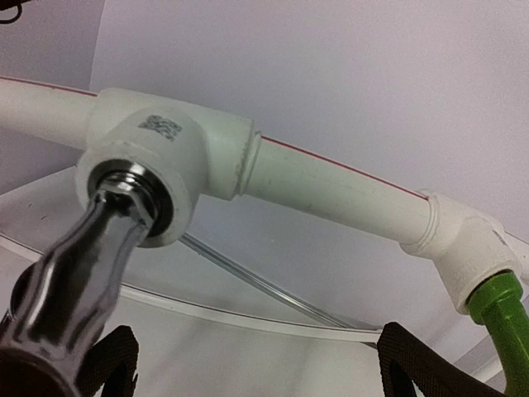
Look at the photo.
What's the fingertip-to-target distance if the target is the silver chrome faucet @ (70, 284)?
[1] 4.6 cm
[2] 7.1 cm
2
Could you tell me how far to the left or right the white tee fitting @ (166, 162) is from the fingers?
[1] left by 2.6 cm
[2] right by 2.6 cm
1
How far in the gripper's pointing direction does the white tee fitting @ (166, 162) lie beyond the fingertips (centimetres)?
0.6 cm
